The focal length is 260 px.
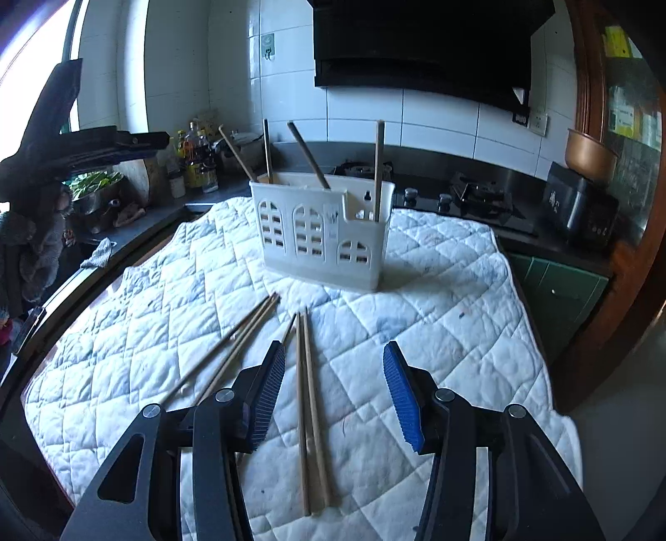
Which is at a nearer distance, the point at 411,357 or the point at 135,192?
the point at 411,357

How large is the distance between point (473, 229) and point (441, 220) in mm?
79

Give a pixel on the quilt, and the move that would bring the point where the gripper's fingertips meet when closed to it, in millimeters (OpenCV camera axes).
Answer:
(437, 333), offset (129, 25, 164)

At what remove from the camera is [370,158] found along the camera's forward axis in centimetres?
101.1

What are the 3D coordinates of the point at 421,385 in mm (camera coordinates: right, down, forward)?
(33, 38, 86)

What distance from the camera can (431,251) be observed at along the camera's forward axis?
44.3cm

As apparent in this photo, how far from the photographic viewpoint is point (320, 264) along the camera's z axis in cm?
35.4

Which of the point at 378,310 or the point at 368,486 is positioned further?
the point at 378,310

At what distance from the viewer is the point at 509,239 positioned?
561 millimetres

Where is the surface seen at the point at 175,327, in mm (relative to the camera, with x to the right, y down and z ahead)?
(-213, 60, 300)

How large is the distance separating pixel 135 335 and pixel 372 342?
1.075ft

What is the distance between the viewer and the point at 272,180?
36.2 centimetres

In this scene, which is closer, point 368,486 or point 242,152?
point 368,486

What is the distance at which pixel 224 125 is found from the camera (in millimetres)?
1068

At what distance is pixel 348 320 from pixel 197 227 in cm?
42.8

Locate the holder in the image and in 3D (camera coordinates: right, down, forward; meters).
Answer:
(323, 237), at (-0.011, -0.058, 0.326)

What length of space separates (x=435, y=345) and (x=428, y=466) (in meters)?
0.144

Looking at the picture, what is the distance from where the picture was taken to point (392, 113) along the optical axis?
2.887 ft

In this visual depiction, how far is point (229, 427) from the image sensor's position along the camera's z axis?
0.065 meters
